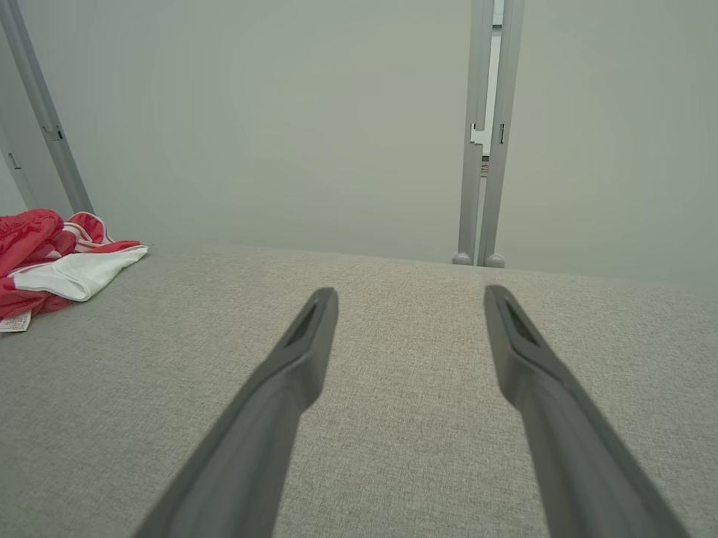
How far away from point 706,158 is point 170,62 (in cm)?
101.9

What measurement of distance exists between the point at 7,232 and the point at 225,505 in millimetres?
550

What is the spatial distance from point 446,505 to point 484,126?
62.5 centimetres

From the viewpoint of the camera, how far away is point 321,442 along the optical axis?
0.238 metres

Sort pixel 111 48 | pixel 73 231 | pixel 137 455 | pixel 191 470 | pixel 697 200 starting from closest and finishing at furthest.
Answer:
pixel 191 470, pixel 137 455, pixel 73 231, pixel 697 200, pixel 111 48

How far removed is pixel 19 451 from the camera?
0.257 meters

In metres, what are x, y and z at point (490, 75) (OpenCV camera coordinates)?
(0.229, -0.339, 0.617)

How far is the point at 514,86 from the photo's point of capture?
0.606 meters

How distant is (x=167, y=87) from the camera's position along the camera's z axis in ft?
2.633

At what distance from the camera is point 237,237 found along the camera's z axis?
927 mm

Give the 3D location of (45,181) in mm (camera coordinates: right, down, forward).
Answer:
(-748, -211, 935)

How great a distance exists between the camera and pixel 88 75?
2.779ft

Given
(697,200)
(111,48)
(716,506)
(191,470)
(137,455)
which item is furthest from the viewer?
(111,48)

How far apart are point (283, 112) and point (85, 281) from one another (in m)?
0.482

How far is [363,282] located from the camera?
417 millimetres

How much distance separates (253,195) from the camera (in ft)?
2.826

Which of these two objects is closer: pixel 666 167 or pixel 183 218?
pixel 666 167

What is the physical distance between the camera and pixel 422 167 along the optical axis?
0.716 meters

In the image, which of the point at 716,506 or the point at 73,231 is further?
the point at 73,231

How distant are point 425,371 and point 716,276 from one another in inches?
28.11

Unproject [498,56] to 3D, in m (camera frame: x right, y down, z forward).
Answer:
(0.237, -0.362, 0.598)

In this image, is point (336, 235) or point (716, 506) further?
point (336, 235)

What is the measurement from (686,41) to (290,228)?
80.0 centimetres
